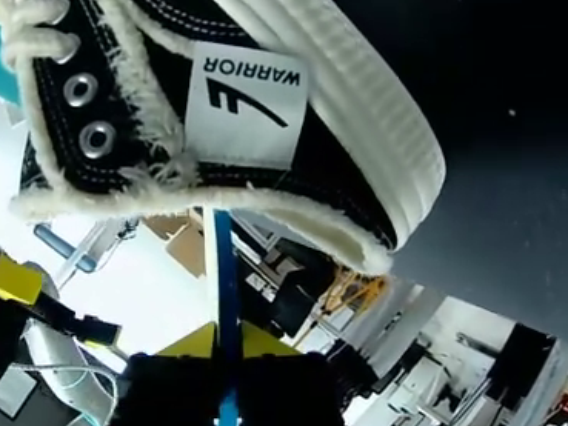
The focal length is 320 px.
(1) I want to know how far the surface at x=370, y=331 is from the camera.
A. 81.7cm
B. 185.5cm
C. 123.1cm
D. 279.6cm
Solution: B
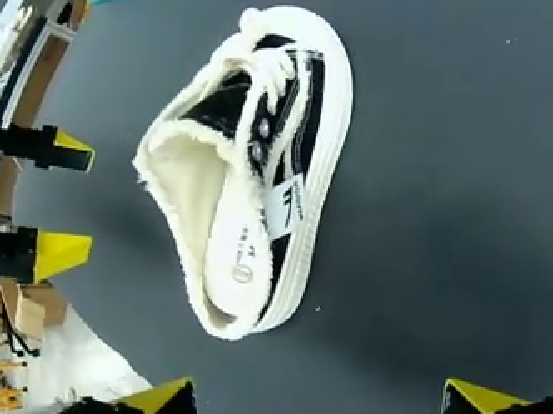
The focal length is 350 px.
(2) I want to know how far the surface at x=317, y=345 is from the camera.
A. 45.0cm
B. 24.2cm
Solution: B
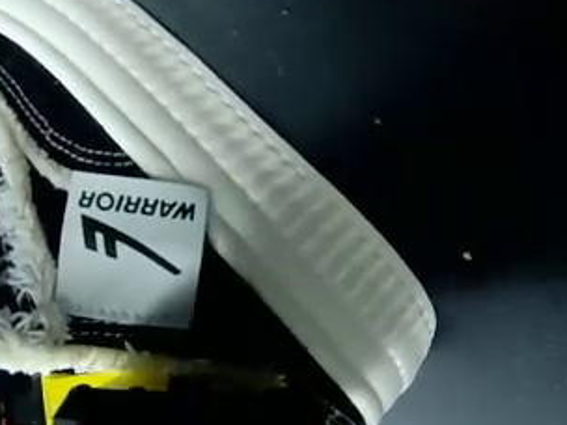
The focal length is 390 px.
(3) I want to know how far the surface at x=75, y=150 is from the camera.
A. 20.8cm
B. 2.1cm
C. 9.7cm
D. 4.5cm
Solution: C
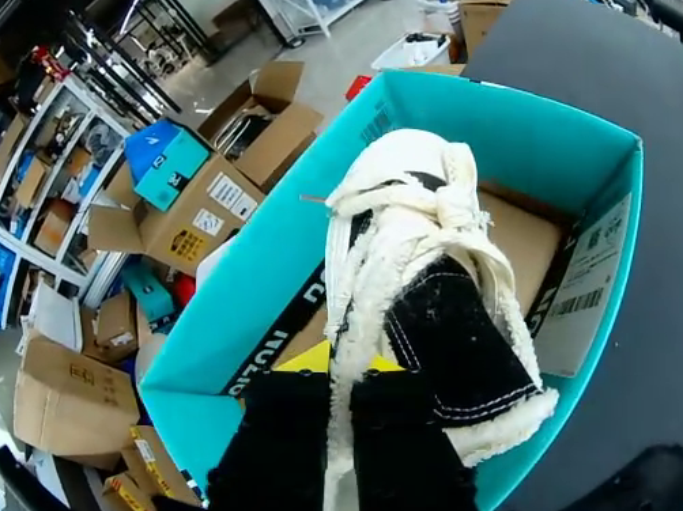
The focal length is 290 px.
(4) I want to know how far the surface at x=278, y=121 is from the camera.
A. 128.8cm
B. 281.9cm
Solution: A
